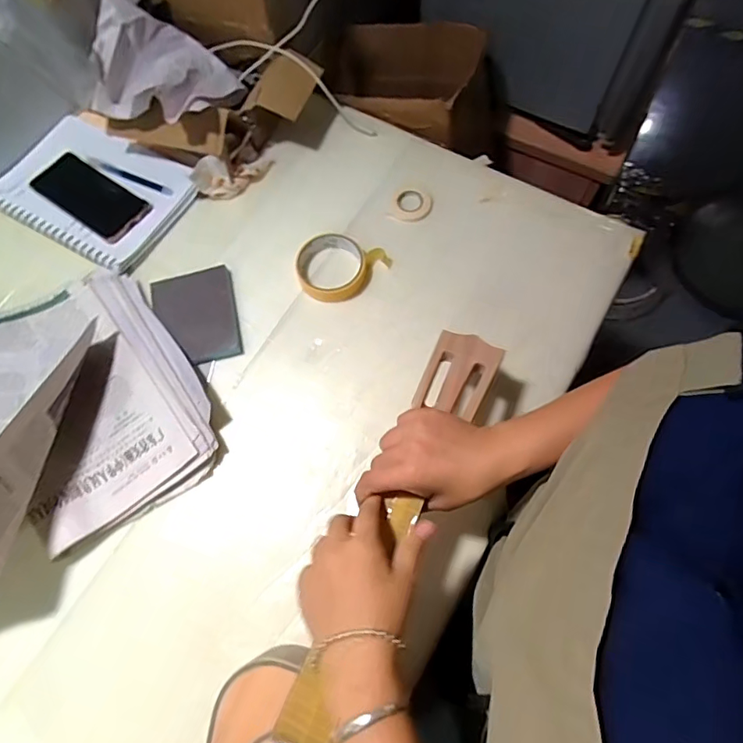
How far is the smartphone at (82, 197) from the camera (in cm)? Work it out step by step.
Opposite edges: (46, 167), (134, 226)
Actual size across the view ≈ 13.9 cm
Size in the image = √((134 − 46)² + (226 − 167)²) = 106 px
Focal length ≈ 500 px
Distance from the camera = focal length × actual size / size in the image = 500 × 13.9 / 106 = 65.6 cm
